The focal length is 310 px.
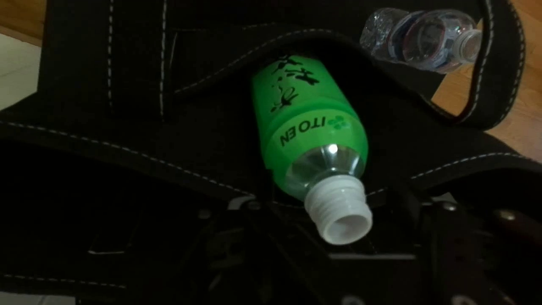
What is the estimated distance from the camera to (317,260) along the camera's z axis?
86 mm

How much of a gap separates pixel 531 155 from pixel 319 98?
144.5 centimetres

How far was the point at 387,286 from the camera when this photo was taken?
8.5 cm

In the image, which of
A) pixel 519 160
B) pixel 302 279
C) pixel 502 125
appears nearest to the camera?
pixel 302 279

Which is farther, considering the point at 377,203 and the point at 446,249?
the point at 377,203

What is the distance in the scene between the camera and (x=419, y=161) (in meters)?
0.20

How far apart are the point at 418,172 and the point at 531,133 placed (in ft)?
4.38

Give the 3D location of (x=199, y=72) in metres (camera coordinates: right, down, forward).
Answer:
(-0.052, -0.057, 0.218)

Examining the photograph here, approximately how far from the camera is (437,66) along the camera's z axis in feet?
1.02

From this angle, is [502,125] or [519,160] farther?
[502,125]

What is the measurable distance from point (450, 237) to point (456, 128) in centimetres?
14.3

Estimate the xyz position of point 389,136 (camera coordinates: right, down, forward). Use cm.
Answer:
(8.3, -1.2, 22.1)

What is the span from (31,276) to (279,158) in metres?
0.15

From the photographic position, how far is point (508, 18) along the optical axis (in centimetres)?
19.2

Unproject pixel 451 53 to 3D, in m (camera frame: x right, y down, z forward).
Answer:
(0.170, -0.096, 0.297)

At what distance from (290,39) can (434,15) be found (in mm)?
193

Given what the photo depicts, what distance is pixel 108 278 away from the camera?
0.594ft

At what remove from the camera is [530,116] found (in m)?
1.15

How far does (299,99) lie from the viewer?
19.0 centimetres

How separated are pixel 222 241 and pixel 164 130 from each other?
0.291 ft

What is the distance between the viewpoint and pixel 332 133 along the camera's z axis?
175 millimetres

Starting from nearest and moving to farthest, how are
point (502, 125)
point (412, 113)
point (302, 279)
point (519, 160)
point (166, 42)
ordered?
1. point (302, 279)
2. point (166, 42)
3. point (519, 160)
4. point (412, 113)
5. point (502, 125)

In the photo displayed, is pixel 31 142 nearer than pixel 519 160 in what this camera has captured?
Yes
